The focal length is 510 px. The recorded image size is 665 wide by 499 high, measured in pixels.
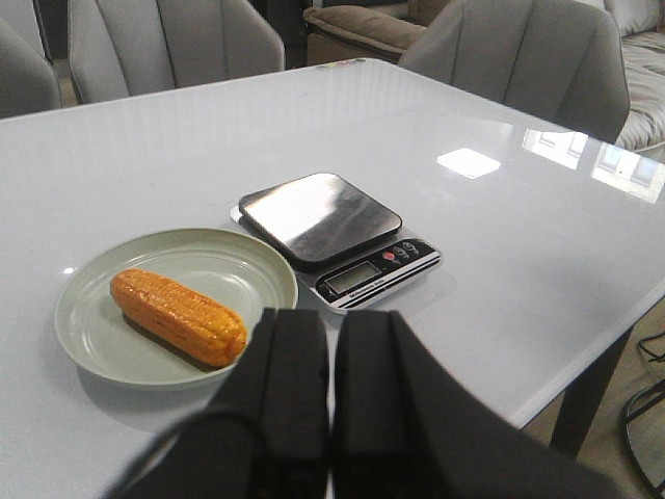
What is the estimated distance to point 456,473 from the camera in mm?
61

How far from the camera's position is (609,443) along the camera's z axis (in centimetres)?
131.4

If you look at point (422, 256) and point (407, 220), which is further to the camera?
point (407, 220)

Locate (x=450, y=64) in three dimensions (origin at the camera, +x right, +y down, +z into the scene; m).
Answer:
(0.269, -0.370, 1.175)

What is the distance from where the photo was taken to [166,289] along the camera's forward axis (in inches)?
16.54

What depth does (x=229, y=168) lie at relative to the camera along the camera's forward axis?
2.307 feet

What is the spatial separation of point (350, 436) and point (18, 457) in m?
0.36

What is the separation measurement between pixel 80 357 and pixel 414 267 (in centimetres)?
29.9

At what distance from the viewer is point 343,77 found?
41.91 inches

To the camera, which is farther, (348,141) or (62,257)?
(348,141)

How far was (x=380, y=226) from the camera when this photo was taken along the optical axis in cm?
53.5

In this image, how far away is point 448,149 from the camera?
0.80 metres

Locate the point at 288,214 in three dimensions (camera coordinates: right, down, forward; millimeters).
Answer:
(-48, -12, 540)

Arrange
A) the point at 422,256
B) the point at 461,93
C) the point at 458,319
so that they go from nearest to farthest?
the point at 458,319, the point at 422,256, the point at 461,93

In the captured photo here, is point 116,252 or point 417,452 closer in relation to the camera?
point 417,452

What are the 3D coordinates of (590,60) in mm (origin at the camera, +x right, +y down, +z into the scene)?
(527, -338, 1051)

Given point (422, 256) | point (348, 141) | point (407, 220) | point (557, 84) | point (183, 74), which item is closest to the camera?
point (422, 256)

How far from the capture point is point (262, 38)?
1.21 metres

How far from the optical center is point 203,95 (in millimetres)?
935

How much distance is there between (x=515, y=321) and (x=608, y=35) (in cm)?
80.5

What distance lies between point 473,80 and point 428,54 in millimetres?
134

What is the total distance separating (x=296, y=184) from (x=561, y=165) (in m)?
0.43

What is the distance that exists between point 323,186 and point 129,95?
760mm
